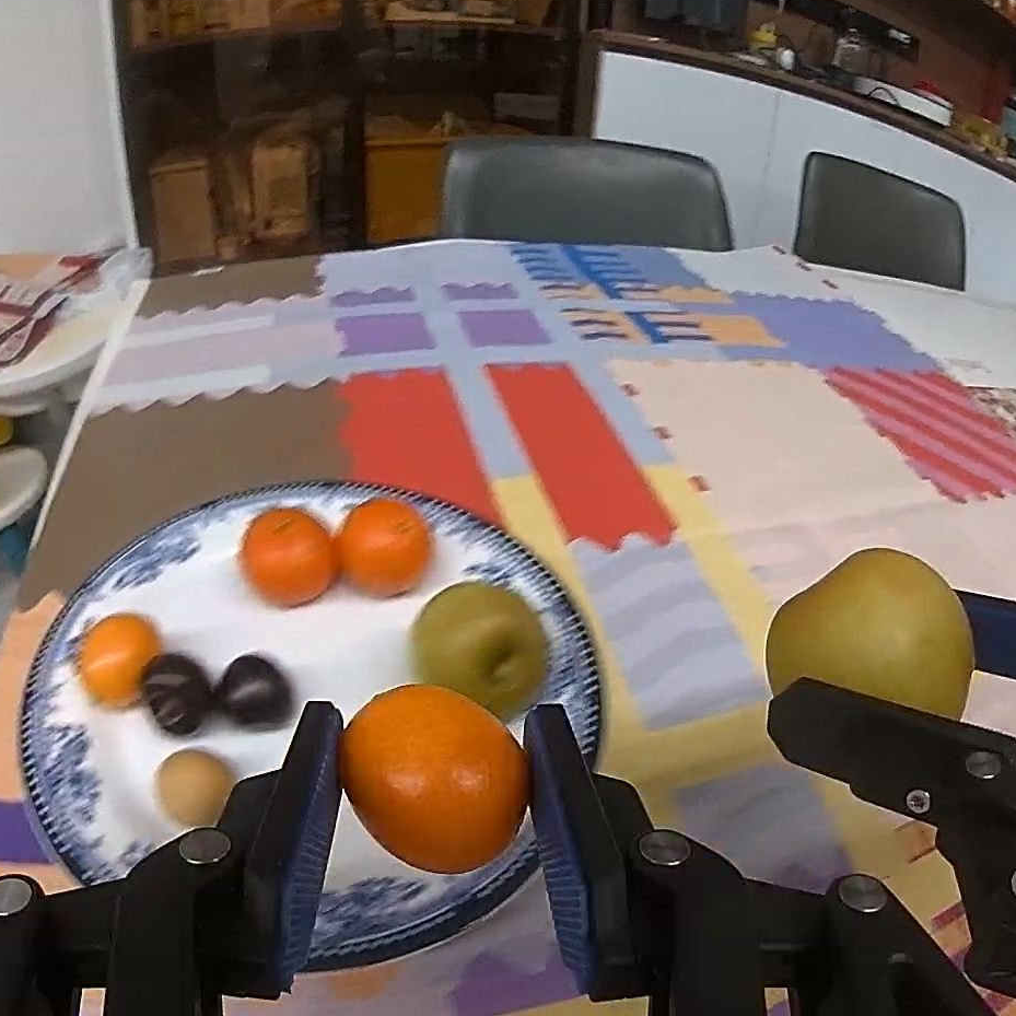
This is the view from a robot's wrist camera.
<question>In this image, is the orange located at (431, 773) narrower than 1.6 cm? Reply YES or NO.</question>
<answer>NO</answer>
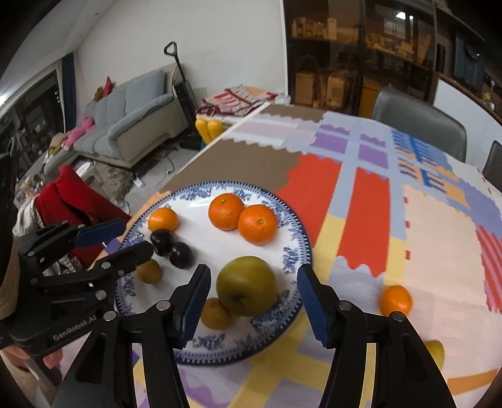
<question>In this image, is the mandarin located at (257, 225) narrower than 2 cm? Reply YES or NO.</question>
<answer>NO</answer>
